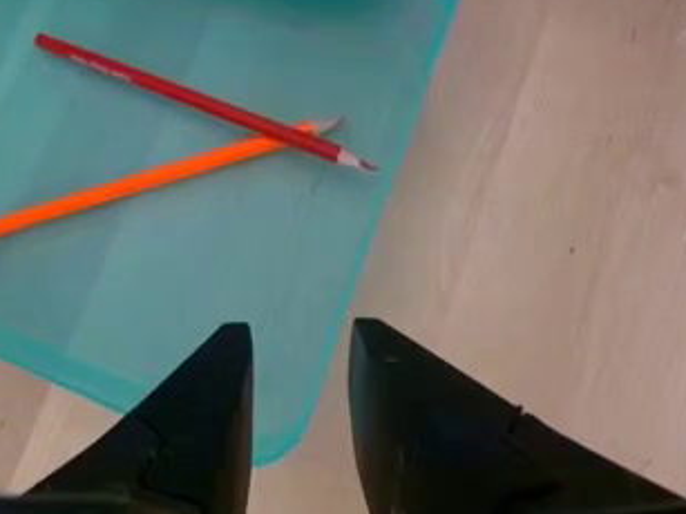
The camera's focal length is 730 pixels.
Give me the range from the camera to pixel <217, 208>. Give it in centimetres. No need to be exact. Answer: The camera is separated from pixel <217, 208> by 31 centimeters.
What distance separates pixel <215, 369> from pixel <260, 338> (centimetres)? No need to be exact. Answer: Pixel <215, 369> and pixel <260, 338> are 21 centimeters apart.
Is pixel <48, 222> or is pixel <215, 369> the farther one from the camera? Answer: Between pixel <215, 369> and pixel <48, 222>, the one that lies farther from the camera is pixel <48, 222>.
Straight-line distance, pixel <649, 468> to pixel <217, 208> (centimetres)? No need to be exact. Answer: A string stretched from pixel <649, 468> to pixel <217, 208> would measure 19 centimeters.
